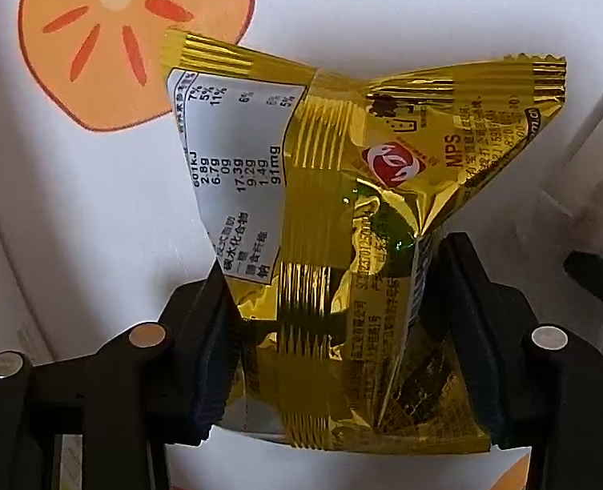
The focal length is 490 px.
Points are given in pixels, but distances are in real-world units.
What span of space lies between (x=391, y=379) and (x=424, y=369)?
0.010 meters

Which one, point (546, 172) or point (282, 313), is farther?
point (546, 172)

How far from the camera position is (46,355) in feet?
0.451

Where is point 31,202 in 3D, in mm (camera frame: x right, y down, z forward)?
(-85, -9, 139)

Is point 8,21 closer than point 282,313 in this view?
No

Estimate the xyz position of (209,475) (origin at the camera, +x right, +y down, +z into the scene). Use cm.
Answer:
(-3.1, 7.7, 14.7)

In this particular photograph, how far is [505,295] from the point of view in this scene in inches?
3.48

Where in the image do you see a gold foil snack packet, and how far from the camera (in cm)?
(351,207), 8.5 cm

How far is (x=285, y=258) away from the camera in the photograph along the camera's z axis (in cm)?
8.9

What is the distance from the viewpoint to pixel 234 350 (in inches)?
3.76

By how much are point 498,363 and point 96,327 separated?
0.117 meters

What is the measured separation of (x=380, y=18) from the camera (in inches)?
4.70

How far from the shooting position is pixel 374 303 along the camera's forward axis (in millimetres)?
86

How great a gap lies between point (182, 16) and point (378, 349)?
0.332ft

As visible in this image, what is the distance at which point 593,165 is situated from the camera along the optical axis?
11.5 cm

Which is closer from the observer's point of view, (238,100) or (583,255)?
(238,100)

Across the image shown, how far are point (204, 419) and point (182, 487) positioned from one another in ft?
0.314

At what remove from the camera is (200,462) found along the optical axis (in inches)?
5.78
